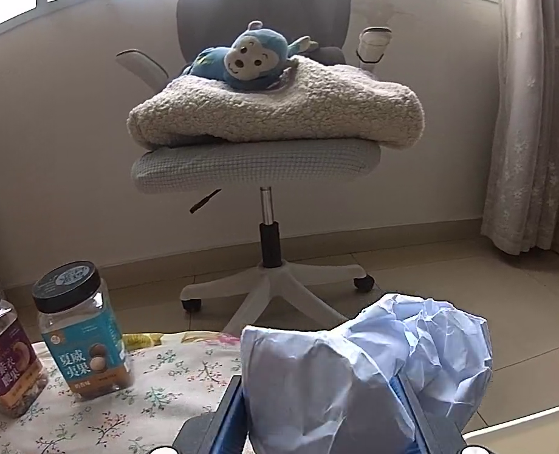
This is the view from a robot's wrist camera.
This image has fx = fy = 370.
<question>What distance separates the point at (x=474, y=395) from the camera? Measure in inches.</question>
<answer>About 4.1 inches from the camera.</answer>
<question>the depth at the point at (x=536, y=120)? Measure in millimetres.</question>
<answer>The camera is 1046 millimetres from the point at (x=536, y=120).</answer>
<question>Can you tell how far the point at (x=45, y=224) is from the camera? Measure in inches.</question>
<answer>I'd estimate 47.0 inches.</answer>
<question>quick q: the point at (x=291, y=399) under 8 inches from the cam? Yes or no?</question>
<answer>Yes</answer>
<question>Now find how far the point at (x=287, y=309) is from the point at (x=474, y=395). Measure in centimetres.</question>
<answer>approx 96.9 centimetres</answer>
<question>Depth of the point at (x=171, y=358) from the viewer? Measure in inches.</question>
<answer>About 19.0 inches from the camera.</answer>
